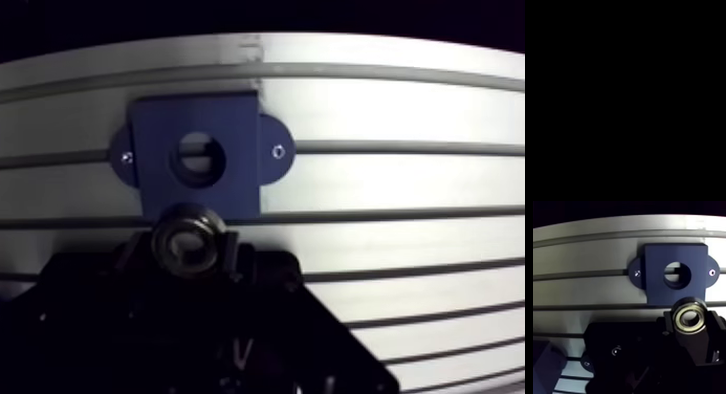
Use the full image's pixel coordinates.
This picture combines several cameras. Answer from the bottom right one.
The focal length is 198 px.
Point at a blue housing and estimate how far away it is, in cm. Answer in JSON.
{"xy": [675, 251], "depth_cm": 22.4}
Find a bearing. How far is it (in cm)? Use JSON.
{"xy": [690, 316], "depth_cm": 18.0}
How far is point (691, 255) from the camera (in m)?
0.225
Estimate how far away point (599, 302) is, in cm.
27.2
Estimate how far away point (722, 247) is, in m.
0.244
